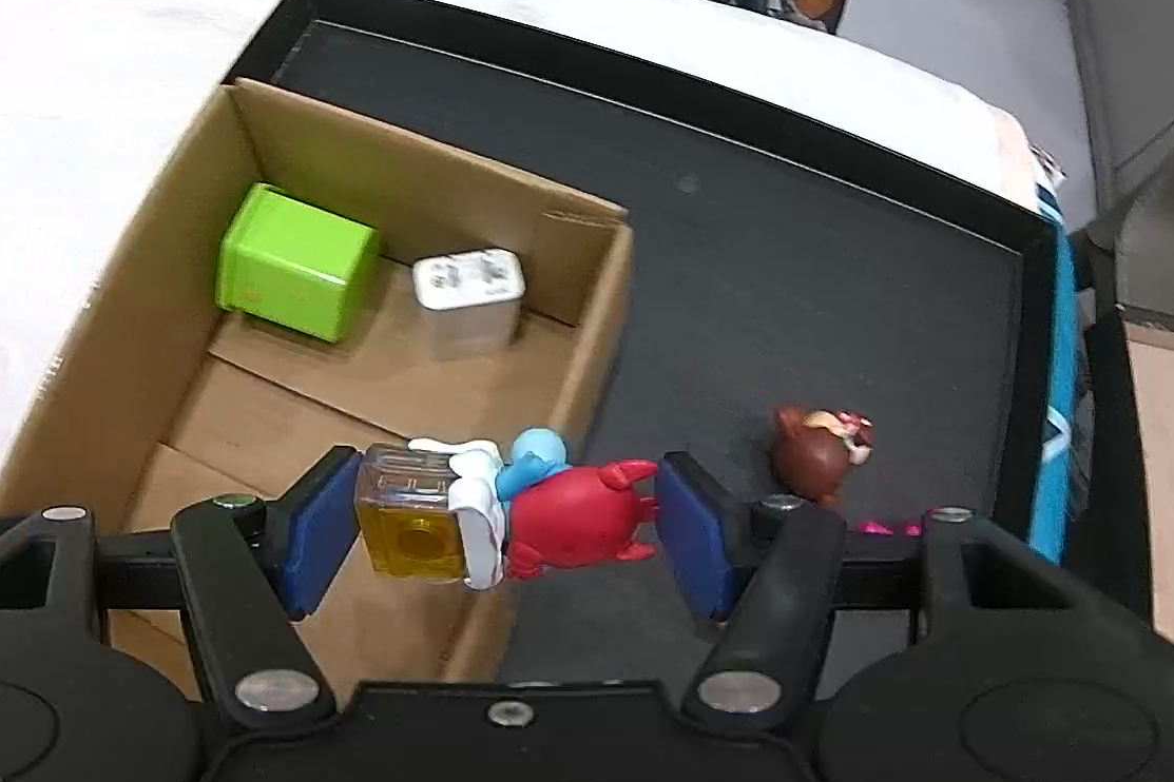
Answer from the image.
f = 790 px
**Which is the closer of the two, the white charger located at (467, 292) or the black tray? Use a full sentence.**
Between the white charger located at (467, 292) and the black tray, the lens is nearest to the white charger.

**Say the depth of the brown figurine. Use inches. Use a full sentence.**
The distance between the lens and the brown figurine is 11.3 inches.

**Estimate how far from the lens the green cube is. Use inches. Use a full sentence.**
The z-distance from the camera to the green cube is 11.1 inches.

